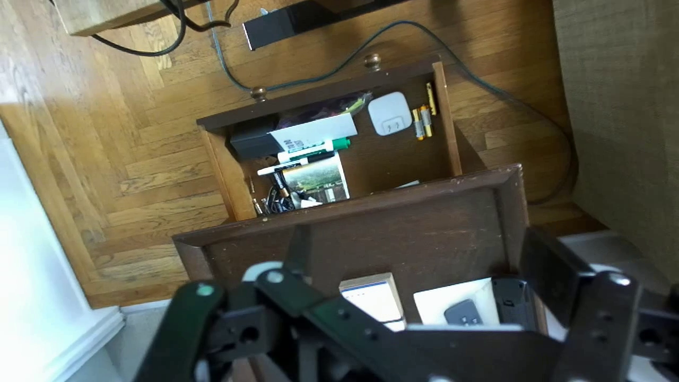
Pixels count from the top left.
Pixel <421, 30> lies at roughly 1083 millimetres from the camera.
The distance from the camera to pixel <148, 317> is 1553 millimetres.
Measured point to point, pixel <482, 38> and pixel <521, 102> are 211 millimetres apart.
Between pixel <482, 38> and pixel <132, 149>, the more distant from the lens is pixel <132, 149>.
